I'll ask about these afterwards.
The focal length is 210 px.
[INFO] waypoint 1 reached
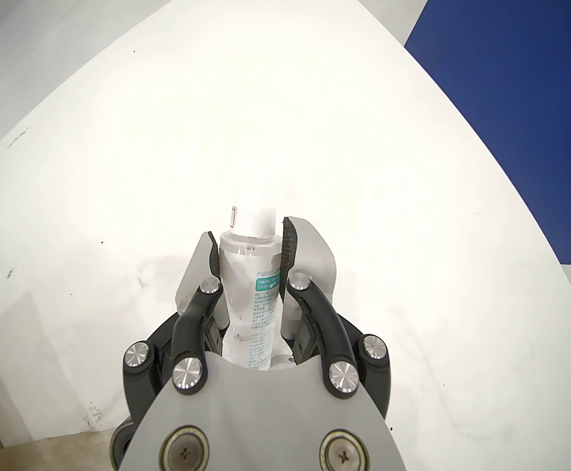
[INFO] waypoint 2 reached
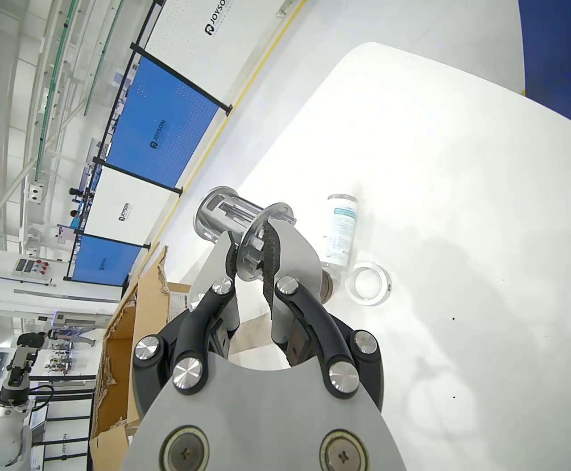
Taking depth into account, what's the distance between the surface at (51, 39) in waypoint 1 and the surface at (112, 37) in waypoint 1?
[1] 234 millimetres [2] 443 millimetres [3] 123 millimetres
2
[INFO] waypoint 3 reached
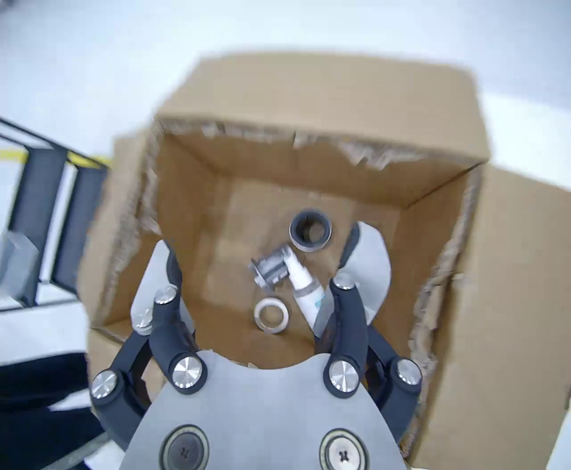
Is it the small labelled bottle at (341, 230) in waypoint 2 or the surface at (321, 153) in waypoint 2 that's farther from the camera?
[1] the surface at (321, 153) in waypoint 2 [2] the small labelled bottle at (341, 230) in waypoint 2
1
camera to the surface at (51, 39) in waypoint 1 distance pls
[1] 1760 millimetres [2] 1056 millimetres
2
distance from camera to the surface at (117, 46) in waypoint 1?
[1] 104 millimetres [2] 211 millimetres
2
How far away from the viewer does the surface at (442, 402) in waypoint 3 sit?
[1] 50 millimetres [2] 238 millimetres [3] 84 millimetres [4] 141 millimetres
4
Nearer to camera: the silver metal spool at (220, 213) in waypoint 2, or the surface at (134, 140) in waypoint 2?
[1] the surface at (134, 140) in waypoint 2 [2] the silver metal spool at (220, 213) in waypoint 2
2
